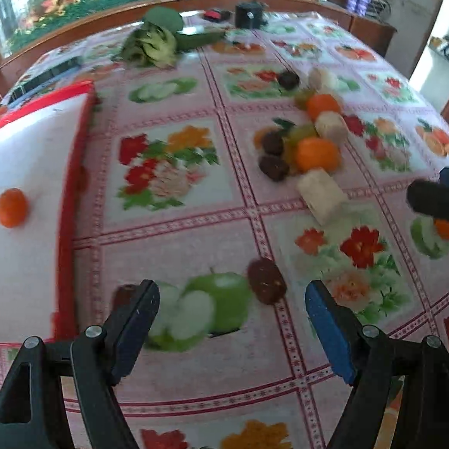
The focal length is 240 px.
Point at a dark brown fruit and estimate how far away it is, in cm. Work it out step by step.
Position in the image: (267, 281)
Opposite edges: (251, 288), (281, 273)
Size in pixels = sqrt((281 - 251)^2 + (288 - 273)^2) = 34 px
Actual size ≈ 2.1 cm
Distance = focal length * actual size / size in pixels = 240 * 2.1 / 34 = 14.8 cm
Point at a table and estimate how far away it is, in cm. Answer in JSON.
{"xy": [173, 384], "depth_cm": 11.7}
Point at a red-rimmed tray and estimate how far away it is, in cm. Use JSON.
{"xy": [71, 190], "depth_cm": 15.6}
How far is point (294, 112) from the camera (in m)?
0.237
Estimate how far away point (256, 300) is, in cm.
14.6
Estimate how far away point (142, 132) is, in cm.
21.4
